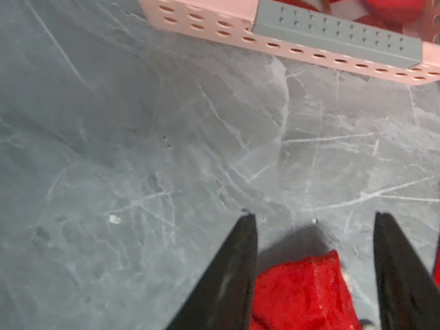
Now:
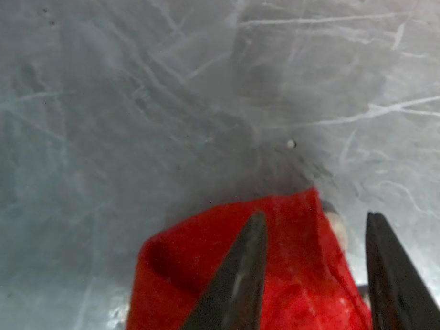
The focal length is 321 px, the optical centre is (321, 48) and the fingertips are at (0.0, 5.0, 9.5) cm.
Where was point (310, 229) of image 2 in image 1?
[334, 278]
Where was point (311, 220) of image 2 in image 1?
[331, 272]
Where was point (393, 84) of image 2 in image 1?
[374, 179]
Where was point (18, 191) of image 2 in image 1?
[142, 263]
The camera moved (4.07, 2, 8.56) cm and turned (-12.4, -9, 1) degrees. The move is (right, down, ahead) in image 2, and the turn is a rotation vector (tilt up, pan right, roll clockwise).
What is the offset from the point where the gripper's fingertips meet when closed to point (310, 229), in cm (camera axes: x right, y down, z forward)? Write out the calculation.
In image 1: (334, 278)
Lens distortion: small
With the camera's turn undone = (334, 278) rotated by (12.4, 9, -1) degrees = (384, 188)
Parallax in x = 384 − 310 = 74 px
Pixels from centre = 384 − 321 = 63 px
Depth = (focal length × move right − pixels from centre × move ahead) / parallax = (321 × 4.07 − 63 × 8.56) / 74 = (1306.47 − 539.28) / 74 = 767.19 / 74 = 10.4 cm
Right of the camera ≈ -0.4 cm
Down from the camera ≈ 5.5 cm
Offset = (right, down, depth) − fingertips = (-0.4, 5.5, 10.4) − (0.0, 5.0, 9.5) = (-0.4, 0.5, 0.9) cm
Between the fingers? maybe
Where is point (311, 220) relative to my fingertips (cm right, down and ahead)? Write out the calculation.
In image 1: (331, 272)
Lens distortion: small
With the camera's turn undone = (331, 272) rotated by (12.4, 9, -1) degrees = (381, 183)
Parallax in x = 381 − 311 = 70 px
Pixels from centre = 381 − 321 = 60 px
Depth = (focal length × move right − pixels from centre × move ahead) / parallax = (321 × 4.07 − 60 × 8.56) / 70 = (1306.47 − 513.6) / 70 = 792.87 / 70 = 11.3 cm
Right of the camera ≈ -0.4 cm
Down from the camera ≈ 5.7 cm
Offset = (right, down, depth) − fingertips = (-0.4, 5.7, 11.3) − (0.0, 5.0, 9.5) = (-0.4, 0.7, 1.8) cm
Between the fingers? maybe
